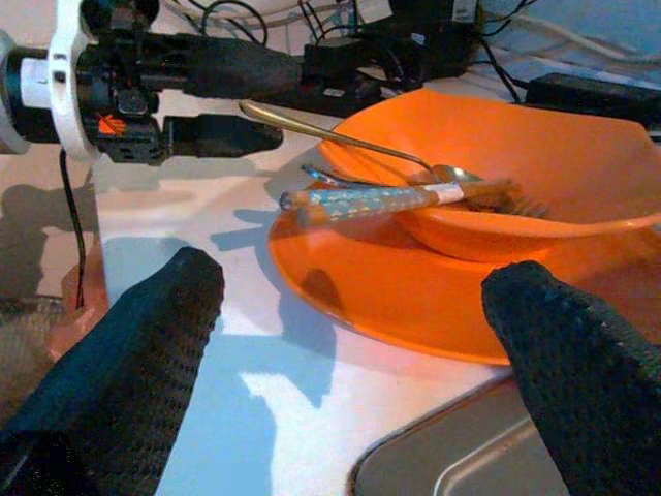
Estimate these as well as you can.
Of the fork located at column 506, row 205 and the patterned handle located at column 382, row 202, the lower depth value goes to the patterned handle.
The estimated depth of pixel column 401, row 342 from the camera is 179 mm.
As the crow flies, the patterned handle located at column 382, row 202 to the fork located at column 506, row 205 is 133 mm.
For pixel column 418, row 119 versus pixel column 148, row 106, the deeper object is pixel column 418, row 119.
The camera is separated from pixel column 367, row 458 by 154 mm.
In the real scene, pixel column 367, row 458 and pixel column 505, row 392 are separated by 66 mm, point to point.
The nearer to the camera, of pixel column 505, row 392 and pixel column 527, row 93, is pixel column 505, row 392.
The estimated depth of pixel column 86, row 95 from the camera is 199 mm.
